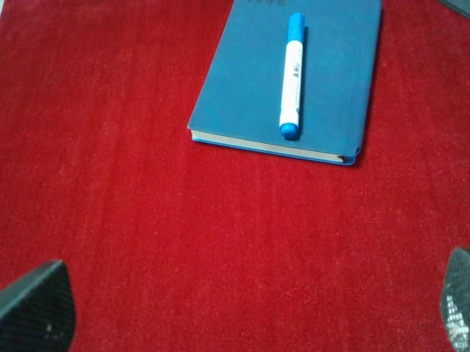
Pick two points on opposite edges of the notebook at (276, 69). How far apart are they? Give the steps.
Actual size ~ 15.4 cm
Edge pixels: (212, 60), (370, 83)
Size in the image = sqrt((370 - 212)**2 + (83 - 60)**2) = 160 px
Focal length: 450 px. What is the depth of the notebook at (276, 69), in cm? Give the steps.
Distance from the camera = focal length * actual size / size in the image = 450 * 15.4 / 160 = 43.3 cm
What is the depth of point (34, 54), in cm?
50.5
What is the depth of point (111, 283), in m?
0.359
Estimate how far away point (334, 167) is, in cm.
39.4
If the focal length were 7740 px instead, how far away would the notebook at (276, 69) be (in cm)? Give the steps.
Distance from the camera = focal length * actual size / size in the image = 7740 * 15.4 / 160 = 745.0 cm
